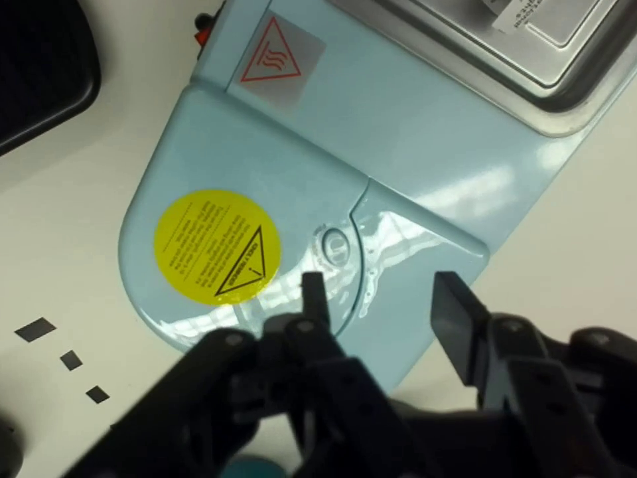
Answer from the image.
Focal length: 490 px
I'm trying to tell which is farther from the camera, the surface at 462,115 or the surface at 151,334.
the surface at 151,334
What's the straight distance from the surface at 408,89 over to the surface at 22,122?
33.3 cm
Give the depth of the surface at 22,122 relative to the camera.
39.2 cm
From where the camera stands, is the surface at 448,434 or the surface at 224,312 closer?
the surface at 448,434
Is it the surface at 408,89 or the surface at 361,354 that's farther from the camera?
the surface at 361,354
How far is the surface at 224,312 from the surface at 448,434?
17.8 cm
